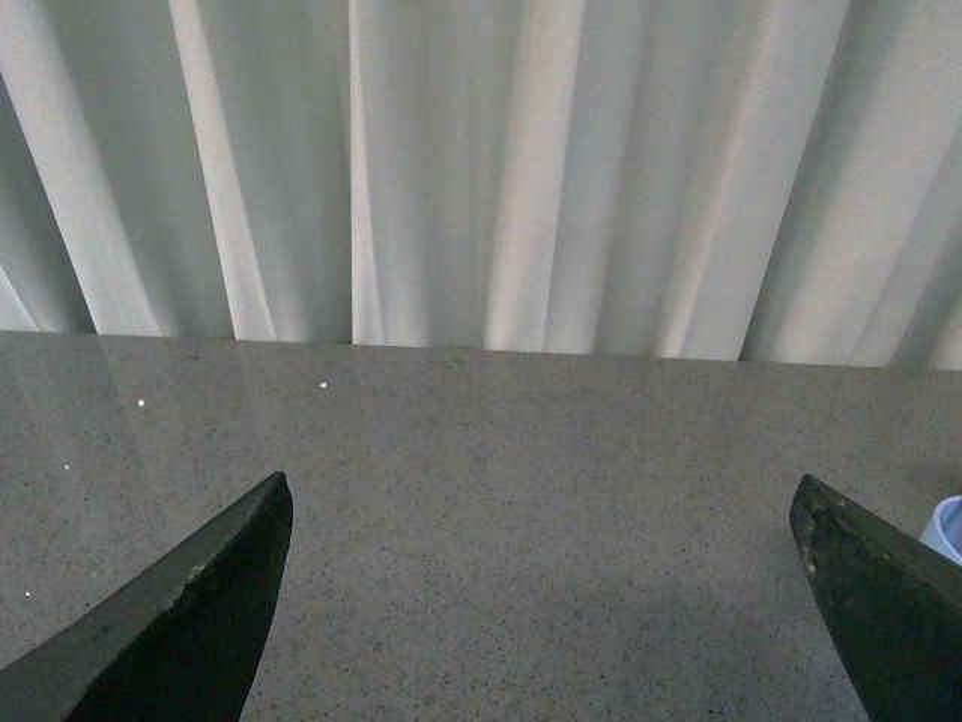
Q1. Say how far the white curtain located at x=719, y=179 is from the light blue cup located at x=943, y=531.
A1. 35.0 cm

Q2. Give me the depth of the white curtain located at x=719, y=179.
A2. 56.1 cm

